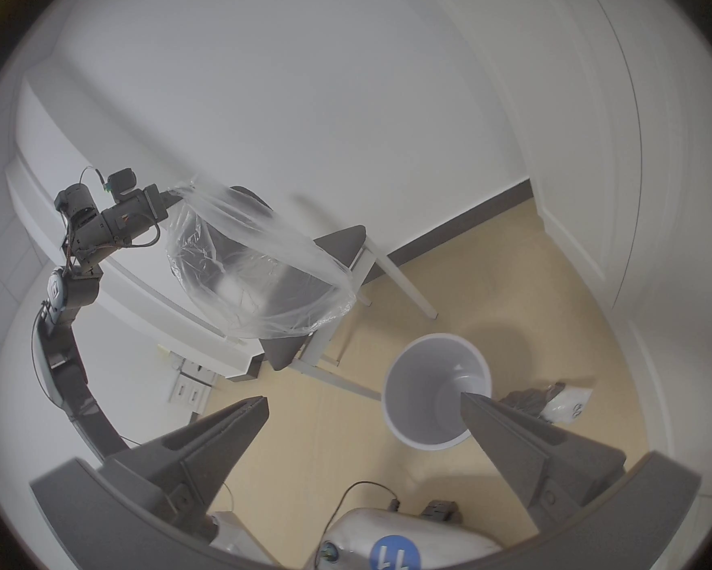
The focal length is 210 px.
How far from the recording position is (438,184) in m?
0.724

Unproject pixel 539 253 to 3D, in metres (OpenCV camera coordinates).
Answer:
(0.611, -0.112, 0.552)

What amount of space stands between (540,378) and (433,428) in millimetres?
304

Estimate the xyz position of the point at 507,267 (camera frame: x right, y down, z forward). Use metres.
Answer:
(0.520, -0.063, 0.616)

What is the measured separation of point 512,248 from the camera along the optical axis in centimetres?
63.8

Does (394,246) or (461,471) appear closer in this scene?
(461,471)

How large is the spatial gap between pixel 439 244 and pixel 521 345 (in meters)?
0.578

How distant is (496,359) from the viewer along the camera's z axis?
49.1 cm

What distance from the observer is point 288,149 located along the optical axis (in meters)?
0.675

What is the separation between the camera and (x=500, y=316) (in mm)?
552

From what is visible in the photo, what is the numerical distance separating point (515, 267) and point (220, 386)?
2.707 meters

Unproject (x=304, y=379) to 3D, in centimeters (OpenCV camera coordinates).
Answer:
(-27.2, 49.9, 102.8)

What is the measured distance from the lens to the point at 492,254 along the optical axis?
27.18 inches

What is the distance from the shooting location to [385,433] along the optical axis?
22.88 inches

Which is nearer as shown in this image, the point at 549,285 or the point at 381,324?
the point at 549,285

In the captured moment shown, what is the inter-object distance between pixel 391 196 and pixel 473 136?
0.377 metres

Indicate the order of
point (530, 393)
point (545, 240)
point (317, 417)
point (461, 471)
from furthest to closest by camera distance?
1. point (317, 417)
2. point (545, 240)
3. point (461, 471)
4. point (530, 393)

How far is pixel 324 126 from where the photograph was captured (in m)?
0.613

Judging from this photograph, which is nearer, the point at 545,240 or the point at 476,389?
the point at 476,389

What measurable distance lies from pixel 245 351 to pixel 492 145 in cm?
181.9

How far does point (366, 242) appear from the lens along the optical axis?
1.661 ft

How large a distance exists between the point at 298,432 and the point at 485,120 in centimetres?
146.8

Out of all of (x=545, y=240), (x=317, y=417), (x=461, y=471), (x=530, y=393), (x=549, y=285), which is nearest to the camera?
(x=530, y=393)
